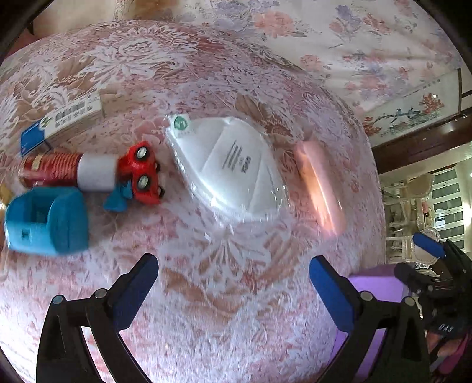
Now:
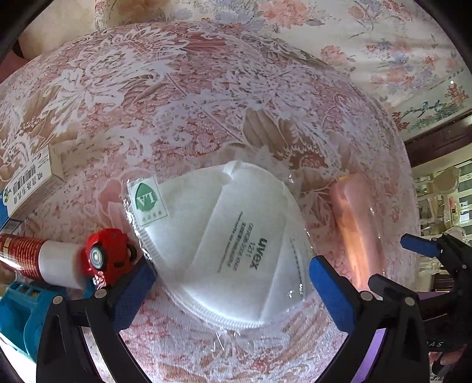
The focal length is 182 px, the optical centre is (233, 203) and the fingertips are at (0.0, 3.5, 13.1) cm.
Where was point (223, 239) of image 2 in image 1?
[225, 150]
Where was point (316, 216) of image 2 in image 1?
[284, 165]
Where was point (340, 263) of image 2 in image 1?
[305, 203]
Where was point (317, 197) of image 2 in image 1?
[284, 153]
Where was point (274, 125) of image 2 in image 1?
[255, 105]
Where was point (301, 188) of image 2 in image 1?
[272, 145]
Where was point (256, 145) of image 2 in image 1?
[243, 115]
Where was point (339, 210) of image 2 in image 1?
[301, 162]
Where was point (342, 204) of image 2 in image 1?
[302, 157]
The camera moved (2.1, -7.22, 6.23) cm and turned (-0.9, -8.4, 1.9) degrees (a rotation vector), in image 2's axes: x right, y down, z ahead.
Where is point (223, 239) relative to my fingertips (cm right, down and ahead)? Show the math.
Match in image 1: (225, 150)
Lens distortion: small
With the camera's turn undone = (225, 150) rotated by (0.9, 8.4, -1.9) degrees = (250, 147)
Disparity in y = 147 − 239 = -92 px
Pixels from centre = 147 − 203 = -56 px
Depth = (focal length × move down − pixels from centre × move ahead) / disparity = (182 × (-7.22) − (-56) × 6.23) / (-92) = (-1314.04 − (-348.88)) / (-92) = -965.16 / (-92) = 10.5 cm
Right of the camera = (x − centre x) × depth / focal length = (223 − 233) × 10.5 / 182 = -0.6 cm
Down from the camera = (y − centre y) × depth / focal length = (239 − 203) × 10.5 / 182 = 2.1 cm
Offset = (right, down, depth) − fingertips = (-0.6, 2.1, 10.5) − (0.0, 3.5, 13.1) = (-0.6, -1.4, -2.6) cm
Between the fingers? no
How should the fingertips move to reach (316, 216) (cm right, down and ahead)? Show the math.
Match in image 1: (284, 165)
Lens distortion: too large to triangulate
Depth ≈ 16.3 cm
Right of the camera ≈ 8.1 cm
Down from the camera ≈ 1.2 cm
Offset = (right, down, depth) − fingertips = (8.1, 1.2, 16.3) − (0.0, 3.5, 13.1) = (8.1, -2.3, 3.2) cm
Between the fingers? no
